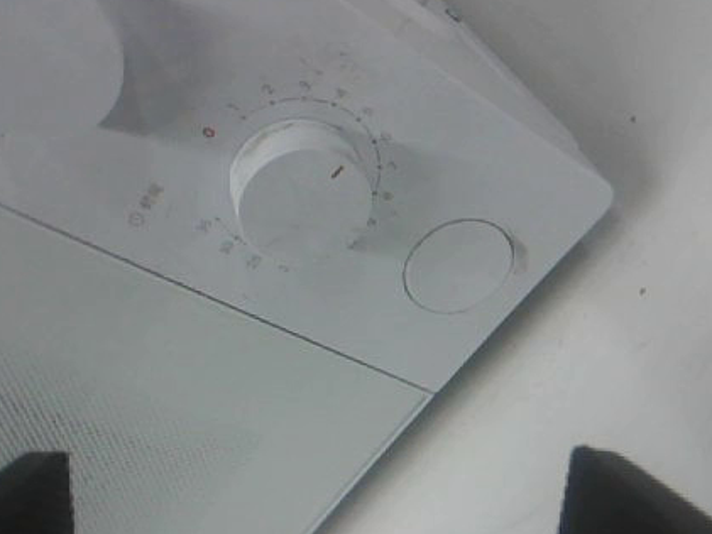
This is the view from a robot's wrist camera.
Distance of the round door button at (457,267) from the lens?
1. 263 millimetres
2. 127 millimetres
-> 1.
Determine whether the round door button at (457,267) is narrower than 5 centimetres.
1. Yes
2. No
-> 1.
